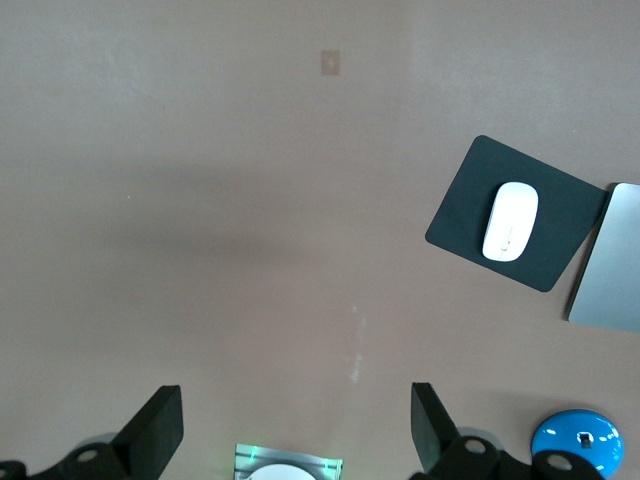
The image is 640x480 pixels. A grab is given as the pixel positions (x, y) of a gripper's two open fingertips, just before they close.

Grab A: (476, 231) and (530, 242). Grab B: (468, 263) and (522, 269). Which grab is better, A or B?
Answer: A

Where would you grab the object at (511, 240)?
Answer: [[479, 218], [535, 225]]

